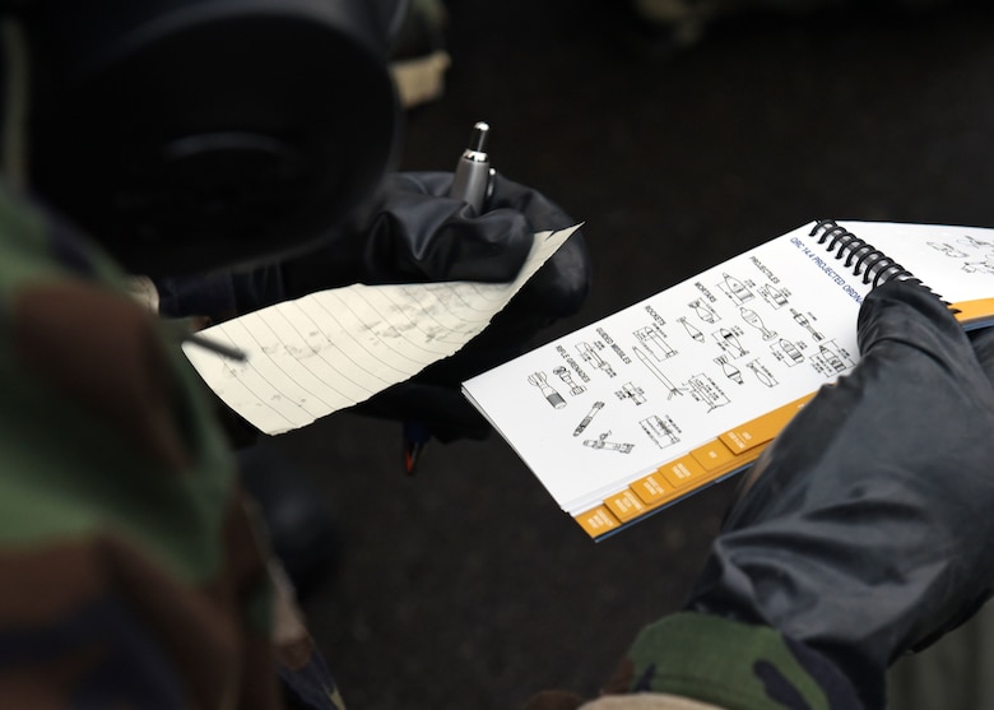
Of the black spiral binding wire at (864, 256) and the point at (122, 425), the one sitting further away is the black spiral binding wire at (864, 256).
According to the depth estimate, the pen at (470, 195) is 25.4 inches from the camera.
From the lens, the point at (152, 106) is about 16.1 inches away.
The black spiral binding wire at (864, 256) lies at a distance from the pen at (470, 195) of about 6.2 inches.
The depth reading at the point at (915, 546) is 20.7 inches.
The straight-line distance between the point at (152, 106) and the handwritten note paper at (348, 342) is 7.8 inches.
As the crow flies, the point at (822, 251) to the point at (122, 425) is 13.5 inches.
